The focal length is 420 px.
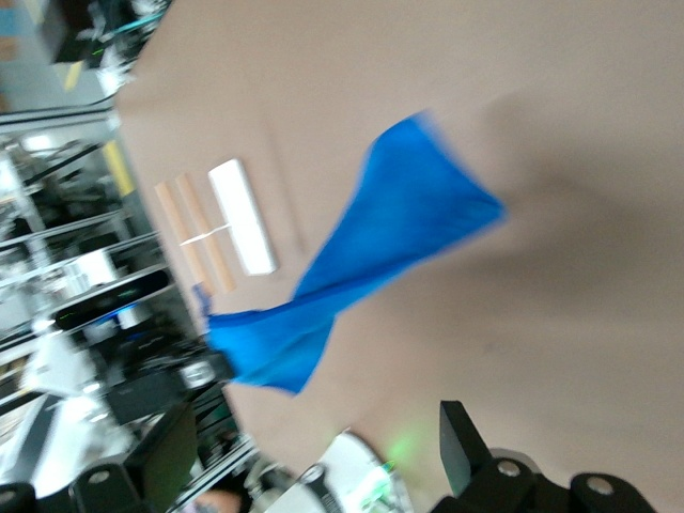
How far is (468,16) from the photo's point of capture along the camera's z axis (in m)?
0.42

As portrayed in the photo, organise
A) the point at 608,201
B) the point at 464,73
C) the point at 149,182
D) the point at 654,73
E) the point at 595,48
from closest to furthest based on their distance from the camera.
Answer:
1. the point at 654,73
2. the point at 595,48
3. the point at 608,201
4. the point at 464,73
5. the point at 149,182

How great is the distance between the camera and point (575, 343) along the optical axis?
0.47 metres

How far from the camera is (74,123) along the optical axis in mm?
1120

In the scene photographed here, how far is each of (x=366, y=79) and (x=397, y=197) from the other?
249 mm

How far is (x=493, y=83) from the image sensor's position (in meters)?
0.43

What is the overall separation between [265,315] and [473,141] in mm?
303

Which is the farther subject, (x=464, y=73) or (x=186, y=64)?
(x=186, y=64)

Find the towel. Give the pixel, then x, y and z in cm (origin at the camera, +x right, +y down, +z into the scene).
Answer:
(363, 257), at (1.7, -0.1, 35.8)

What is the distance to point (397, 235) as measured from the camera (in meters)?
0.36

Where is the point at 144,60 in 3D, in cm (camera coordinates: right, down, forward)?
(-47.2, -46.8, 96.9)

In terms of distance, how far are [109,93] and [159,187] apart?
12.07 inches

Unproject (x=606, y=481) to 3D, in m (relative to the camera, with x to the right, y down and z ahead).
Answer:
(0.060, 0.052, 0.095)

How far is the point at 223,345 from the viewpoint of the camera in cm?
36.1

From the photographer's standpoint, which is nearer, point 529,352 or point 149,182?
point 529,352

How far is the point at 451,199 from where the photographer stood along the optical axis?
0.38 m

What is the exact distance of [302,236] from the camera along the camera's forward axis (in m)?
0.77

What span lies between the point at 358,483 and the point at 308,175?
25.03 inches
